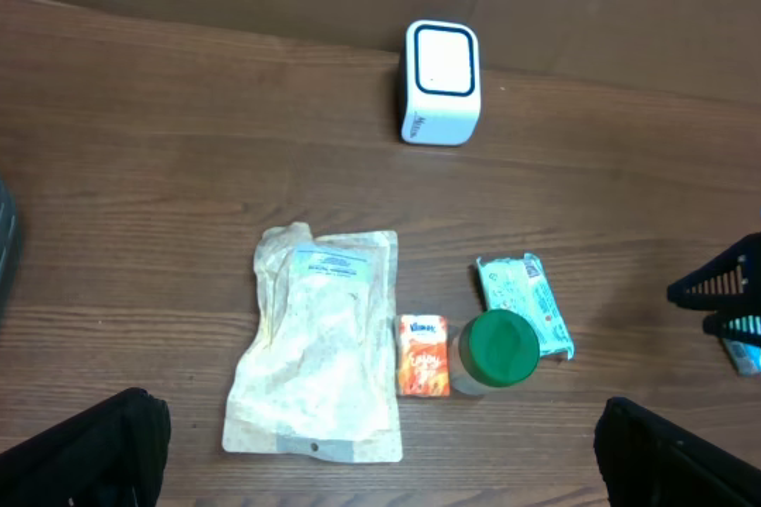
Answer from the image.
In the left-right direction, how far is the packet at (422, 328) from the fingers? A rough figure will do.
right 4 cm
Hey, is the pale pouch within 50 cm of your fingertips right now? Reply YES or NO.
YES
Would the gripper still be short of the packet at (422, 328) after advancing 57 cm in the direction it points? Reply YES or NO.
NO
